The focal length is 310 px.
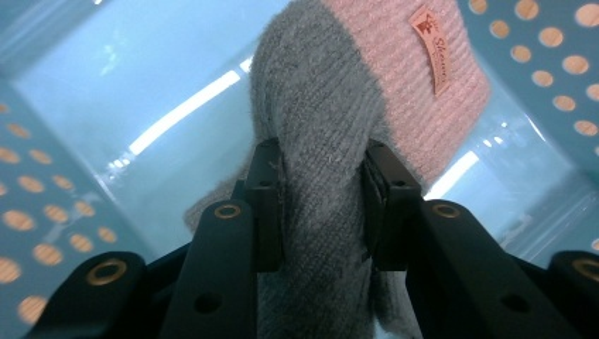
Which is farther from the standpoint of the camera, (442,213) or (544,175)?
(544,175)

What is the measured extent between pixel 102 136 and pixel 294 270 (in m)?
0.129

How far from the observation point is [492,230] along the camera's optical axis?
0.530ft

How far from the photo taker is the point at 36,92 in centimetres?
15.7

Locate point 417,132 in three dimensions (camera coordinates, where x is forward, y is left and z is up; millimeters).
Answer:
(119, -46, 15)

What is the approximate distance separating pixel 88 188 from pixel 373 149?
137 millimetres

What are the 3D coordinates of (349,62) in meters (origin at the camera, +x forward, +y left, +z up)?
(0.099, -0.016, 0.035)

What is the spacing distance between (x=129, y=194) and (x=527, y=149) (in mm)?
211

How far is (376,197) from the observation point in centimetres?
8.3

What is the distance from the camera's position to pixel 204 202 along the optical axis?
0.157m

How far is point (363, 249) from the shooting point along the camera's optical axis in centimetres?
9.2

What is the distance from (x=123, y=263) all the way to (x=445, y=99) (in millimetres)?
123

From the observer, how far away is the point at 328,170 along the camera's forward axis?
0.303ft

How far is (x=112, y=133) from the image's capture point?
15.7 cm

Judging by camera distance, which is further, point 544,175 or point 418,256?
point 544,175

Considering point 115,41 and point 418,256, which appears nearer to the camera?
point 418,256

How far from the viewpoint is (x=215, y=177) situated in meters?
0.158
